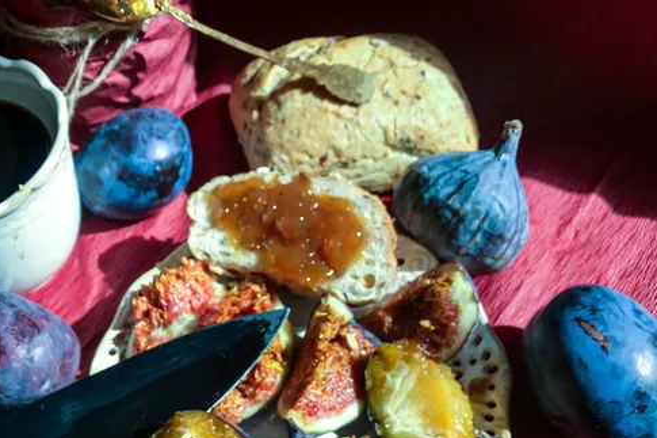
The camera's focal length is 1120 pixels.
approx. length of the bread crust at (348, 129) (cm) = 8.8
the halved fig at (207, 308)_width (cm) = 4.9
